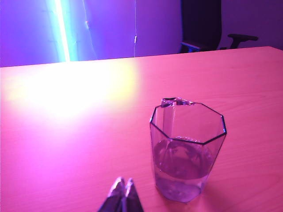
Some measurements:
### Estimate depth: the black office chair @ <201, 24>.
about 1639 mm

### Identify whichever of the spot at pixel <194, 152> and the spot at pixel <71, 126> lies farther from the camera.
the spot at pixel <71, 126>

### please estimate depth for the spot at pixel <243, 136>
about 354 mm

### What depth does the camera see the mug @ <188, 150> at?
about 188 mm

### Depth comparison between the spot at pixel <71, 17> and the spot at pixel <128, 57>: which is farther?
the spot at pixel <128, 57>

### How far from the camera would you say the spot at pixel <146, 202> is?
about 243 mm

